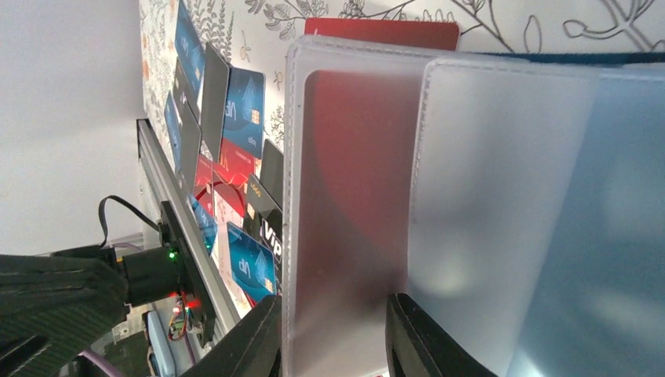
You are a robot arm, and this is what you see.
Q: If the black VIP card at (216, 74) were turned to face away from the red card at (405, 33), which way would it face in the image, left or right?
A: Left
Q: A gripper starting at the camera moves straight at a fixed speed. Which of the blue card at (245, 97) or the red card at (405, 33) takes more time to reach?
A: The blue card
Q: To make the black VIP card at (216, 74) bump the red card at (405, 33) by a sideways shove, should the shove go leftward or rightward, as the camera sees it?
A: Rightward
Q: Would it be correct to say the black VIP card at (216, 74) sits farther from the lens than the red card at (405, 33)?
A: Yes
